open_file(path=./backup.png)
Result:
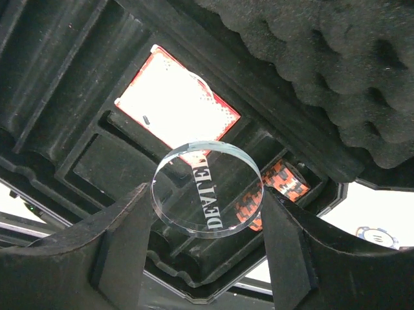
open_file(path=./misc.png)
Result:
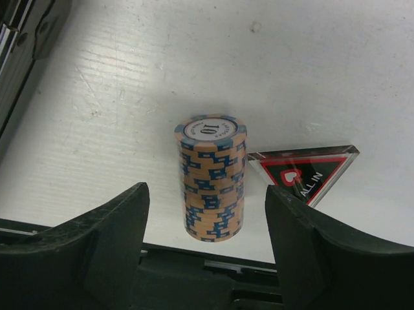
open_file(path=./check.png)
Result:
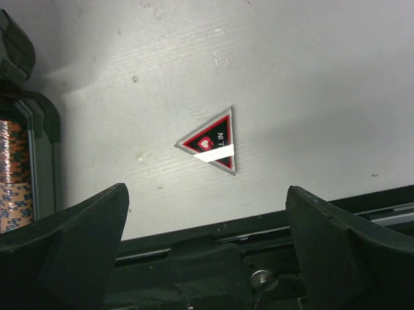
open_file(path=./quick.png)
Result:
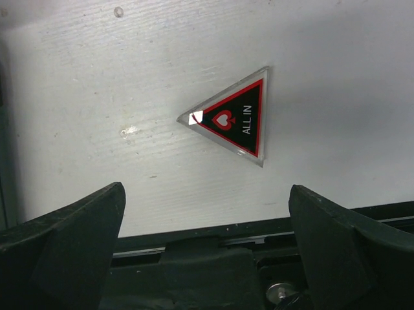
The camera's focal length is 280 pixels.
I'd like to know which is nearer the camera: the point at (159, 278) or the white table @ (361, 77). white table @ (361, 77)
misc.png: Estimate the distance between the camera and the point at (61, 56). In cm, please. 16
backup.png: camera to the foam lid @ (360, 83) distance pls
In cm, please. 16
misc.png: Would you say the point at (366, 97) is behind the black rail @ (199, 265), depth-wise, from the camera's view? No
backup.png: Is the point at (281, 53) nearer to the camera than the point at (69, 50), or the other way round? point at (281, 53)
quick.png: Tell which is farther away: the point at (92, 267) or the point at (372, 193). point at (372, 193)
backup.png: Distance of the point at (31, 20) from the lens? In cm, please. 23
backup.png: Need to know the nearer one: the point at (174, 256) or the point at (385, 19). point at (385, 19)
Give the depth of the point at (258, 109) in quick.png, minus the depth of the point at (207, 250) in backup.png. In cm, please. -14
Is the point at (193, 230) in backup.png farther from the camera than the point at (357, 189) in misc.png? No
